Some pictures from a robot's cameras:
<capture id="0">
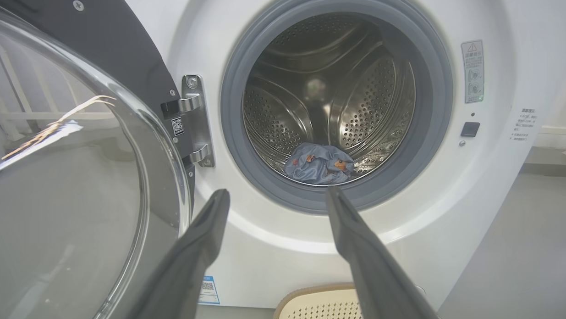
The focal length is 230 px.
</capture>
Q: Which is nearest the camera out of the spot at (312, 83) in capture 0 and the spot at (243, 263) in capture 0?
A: The spot at (243, 263) in capture 0
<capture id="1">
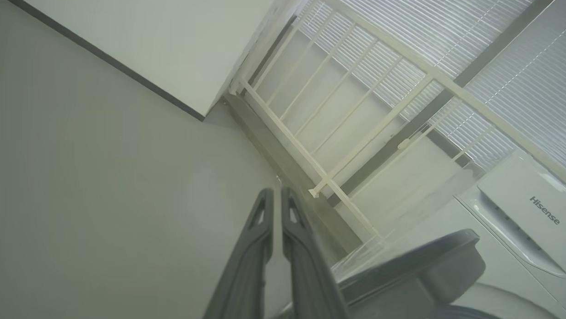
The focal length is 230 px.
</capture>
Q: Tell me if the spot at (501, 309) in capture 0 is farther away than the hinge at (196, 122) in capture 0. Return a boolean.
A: True
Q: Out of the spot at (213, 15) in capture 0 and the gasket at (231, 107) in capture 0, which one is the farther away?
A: The gasket at (231, 107) in capture 0
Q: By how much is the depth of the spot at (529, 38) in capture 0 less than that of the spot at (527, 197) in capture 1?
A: 4.4 inches
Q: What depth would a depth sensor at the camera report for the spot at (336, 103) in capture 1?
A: About 51.6 inches
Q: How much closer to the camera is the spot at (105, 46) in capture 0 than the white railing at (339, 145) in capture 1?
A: 44.4 inches
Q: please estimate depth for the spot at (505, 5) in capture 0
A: About 8.9 inches
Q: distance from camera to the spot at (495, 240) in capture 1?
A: About 14.5 inches
